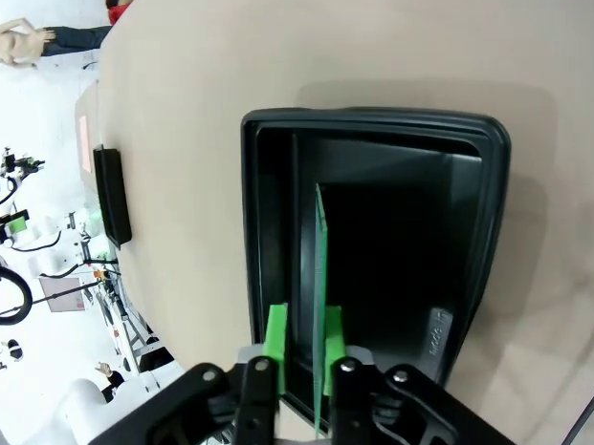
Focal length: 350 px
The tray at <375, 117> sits 12.0 centimetres from the camera.
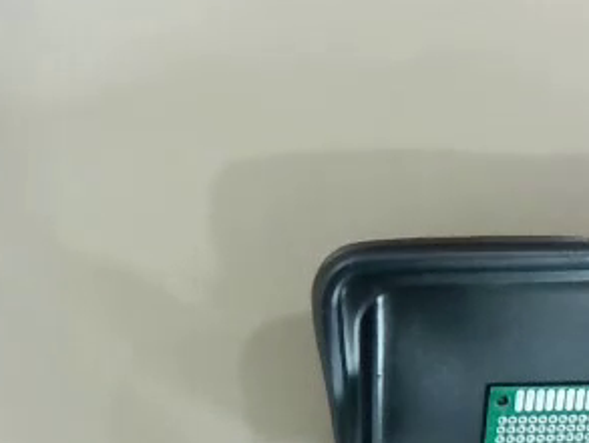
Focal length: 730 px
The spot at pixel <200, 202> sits 15.4 centimetres from the camera.
